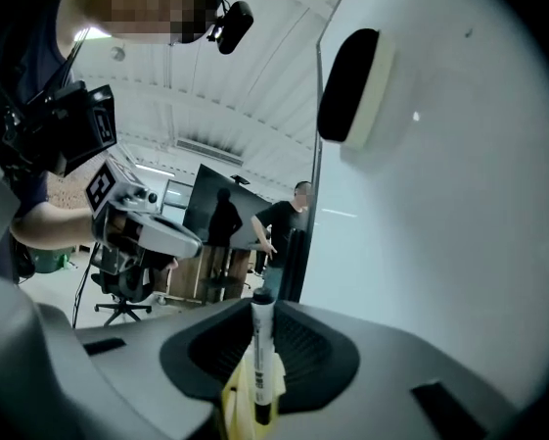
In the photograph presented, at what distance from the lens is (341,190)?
0.431ft

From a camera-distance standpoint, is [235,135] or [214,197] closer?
[214,197]

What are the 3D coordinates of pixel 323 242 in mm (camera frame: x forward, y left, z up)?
(143, -49, -22)

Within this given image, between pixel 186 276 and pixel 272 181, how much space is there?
340.8 centimetres

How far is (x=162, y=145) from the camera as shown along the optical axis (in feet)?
8.825

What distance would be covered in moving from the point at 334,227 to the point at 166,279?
2223 millimetres

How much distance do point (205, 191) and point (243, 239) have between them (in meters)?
0.743

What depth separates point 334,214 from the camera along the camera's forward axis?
0.445 feet

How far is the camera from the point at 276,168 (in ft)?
11.679

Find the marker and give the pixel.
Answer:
(261,358)

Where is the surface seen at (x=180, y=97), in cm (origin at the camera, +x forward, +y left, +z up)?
(150.7, 127.9, 174.6)

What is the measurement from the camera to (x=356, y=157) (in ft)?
0.380

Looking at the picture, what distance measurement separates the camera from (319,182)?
178mm

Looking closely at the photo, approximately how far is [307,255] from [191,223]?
4.097 ft

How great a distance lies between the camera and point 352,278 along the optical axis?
9.5cm

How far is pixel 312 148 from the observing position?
260.0 centimetres

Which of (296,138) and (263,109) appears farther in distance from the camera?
(296,138)

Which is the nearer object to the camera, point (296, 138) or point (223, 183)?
point (223, 183)
